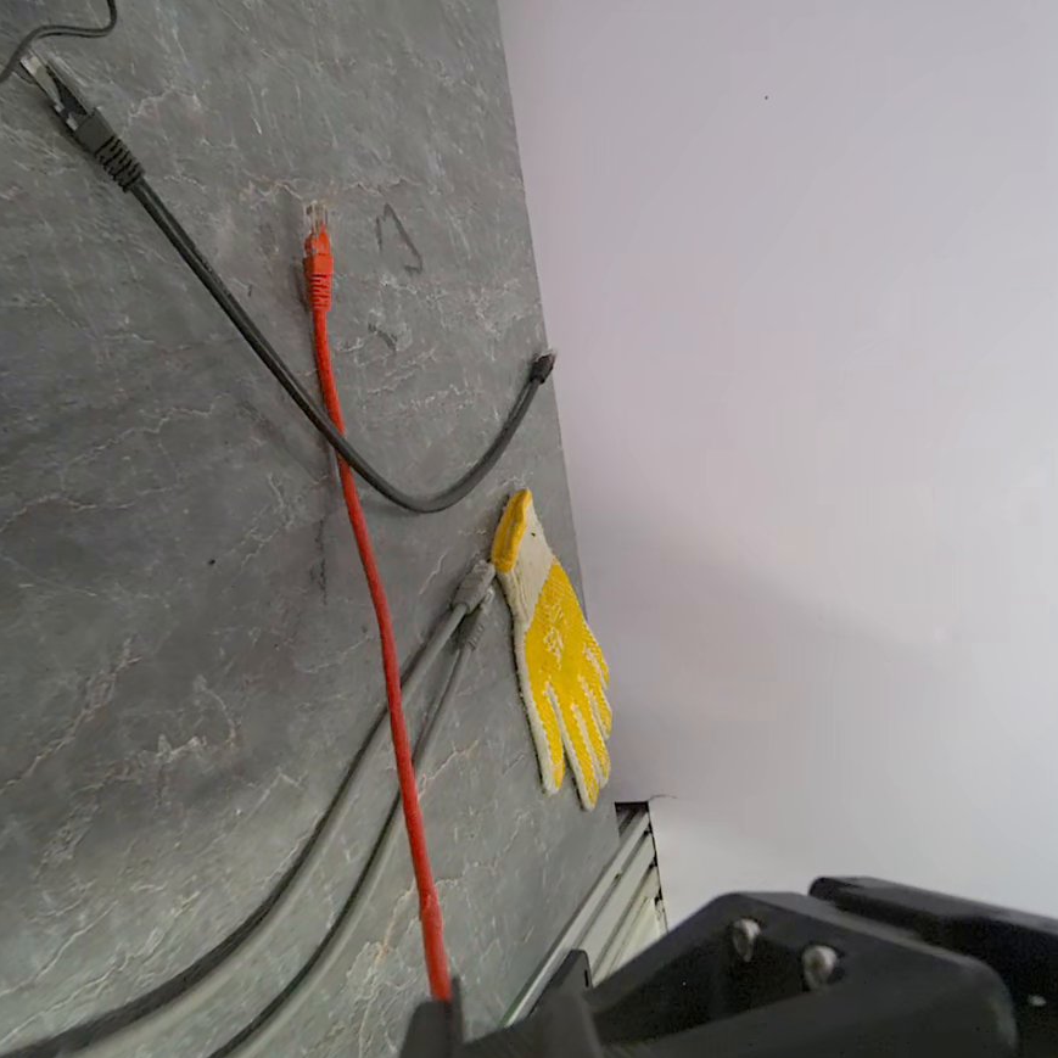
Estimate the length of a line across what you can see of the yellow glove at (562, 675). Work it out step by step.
Real size ≈ 22.7 cm
Edges: (522, 491), (592, 808)
Apparent size = √((592 − 522)² + (808 − 491)²) = 325 px
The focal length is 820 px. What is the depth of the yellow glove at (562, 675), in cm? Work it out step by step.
Depth = focal length × real size ÷ apparent size = 820 × 22.7 ÷ 325 = 57.3 cm
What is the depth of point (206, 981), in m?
0.263
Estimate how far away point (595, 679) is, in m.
0.647
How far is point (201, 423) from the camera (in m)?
0.303
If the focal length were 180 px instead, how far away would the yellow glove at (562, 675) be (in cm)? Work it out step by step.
Depth = focal length × real size ÷ apparent size = 180 × 22.7 ÷ 325 = 12.6 cm
